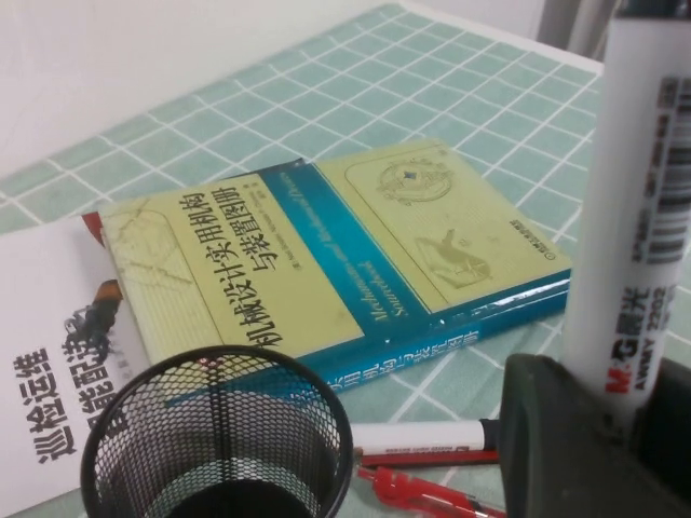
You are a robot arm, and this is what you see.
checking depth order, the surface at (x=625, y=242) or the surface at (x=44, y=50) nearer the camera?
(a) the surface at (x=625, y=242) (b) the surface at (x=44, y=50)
a
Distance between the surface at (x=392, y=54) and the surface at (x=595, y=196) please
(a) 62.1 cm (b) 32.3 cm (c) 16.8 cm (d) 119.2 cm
a
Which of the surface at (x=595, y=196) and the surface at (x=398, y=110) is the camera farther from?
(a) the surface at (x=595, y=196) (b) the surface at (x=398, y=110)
b
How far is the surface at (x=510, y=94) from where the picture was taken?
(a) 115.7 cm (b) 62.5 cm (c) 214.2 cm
b
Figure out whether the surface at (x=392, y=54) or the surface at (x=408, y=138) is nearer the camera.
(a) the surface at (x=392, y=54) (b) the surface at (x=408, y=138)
b
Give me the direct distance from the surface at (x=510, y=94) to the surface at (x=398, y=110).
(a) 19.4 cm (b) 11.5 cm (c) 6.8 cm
b
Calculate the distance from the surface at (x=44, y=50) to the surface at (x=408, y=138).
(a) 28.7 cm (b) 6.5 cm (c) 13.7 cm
a
